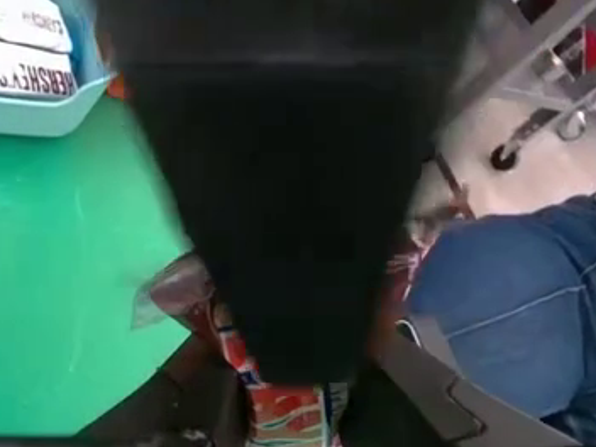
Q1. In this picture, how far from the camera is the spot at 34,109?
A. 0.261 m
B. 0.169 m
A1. A

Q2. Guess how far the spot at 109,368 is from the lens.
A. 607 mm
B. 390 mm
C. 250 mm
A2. C

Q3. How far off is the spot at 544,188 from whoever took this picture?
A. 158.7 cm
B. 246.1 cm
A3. B

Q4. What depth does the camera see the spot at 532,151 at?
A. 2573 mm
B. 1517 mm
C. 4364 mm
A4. A

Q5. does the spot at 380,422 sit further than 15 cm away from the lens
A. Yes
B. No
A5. B

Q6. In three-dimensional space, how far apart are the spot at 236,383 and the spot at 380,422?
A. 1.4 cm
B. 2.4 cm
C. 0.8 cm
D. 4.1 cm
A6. B

